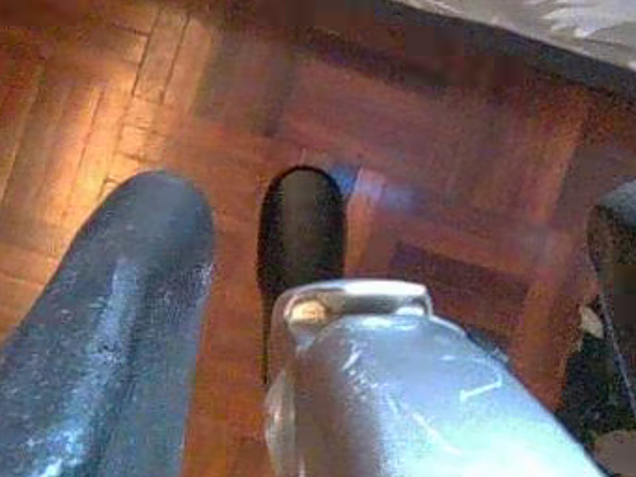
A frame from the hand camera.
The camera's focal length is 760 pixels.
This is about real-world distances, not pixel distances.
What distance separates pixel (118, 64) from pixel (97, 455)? Just about 24.1 in.
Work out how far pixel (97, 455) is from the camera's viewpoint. Approximately 2.4 in.
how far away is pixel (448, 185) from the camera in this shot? Its depth is about 25.9 in.
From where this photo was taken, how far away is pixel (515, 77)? Estimated at 25.4 in.
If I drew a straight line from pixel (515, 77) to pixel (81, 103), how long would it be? The distance is about 14.7 in.
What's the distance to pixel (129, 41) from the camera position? 24.7 in, roughly.
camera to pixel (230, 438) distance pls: Around 27.1 in.
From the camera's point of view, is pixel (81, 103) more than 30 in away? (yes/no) No
